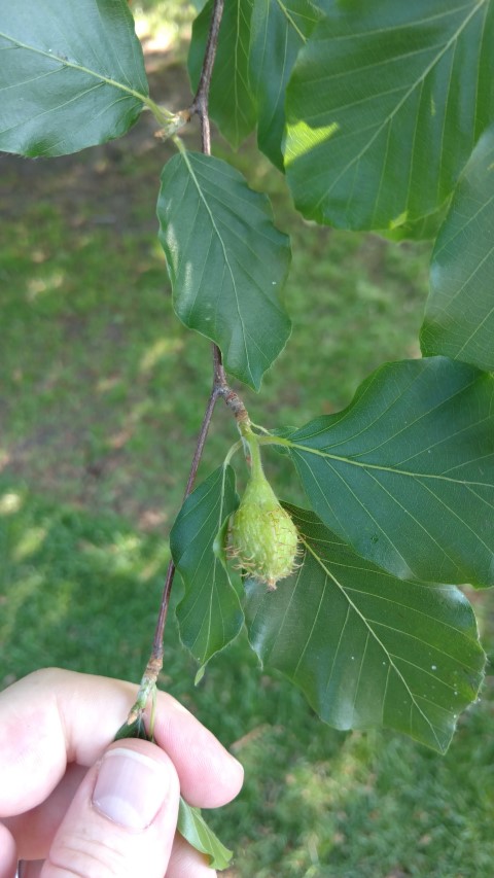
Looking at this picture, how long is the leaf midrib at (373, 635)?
Approx. 5.1 centimeters.
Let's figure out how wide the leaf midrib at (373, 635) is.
Approx. 0.1 centimeters.
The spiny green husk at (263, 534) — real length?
Approx. 2.2 centimeters.
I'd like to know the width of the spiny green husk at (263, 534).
Approx. 1.2 centimeters.
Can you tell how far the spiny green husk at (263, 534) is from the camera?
Approx. 21.4 centimeters.
